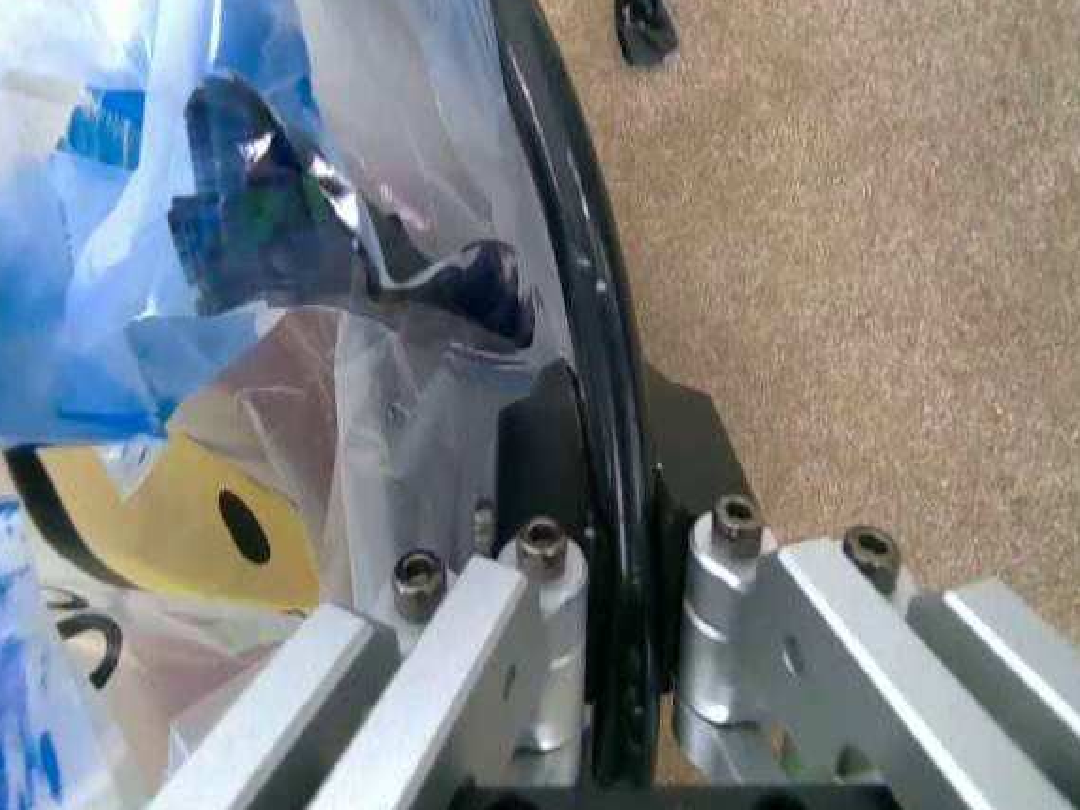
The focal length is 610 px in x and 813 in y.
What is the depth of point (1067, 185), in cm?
32.2
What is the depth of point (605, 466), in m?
0.099
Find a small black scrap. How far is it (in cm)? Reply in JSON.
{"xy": [641, 12], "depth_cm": 40.4}
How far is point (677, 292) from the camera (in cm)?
38.9
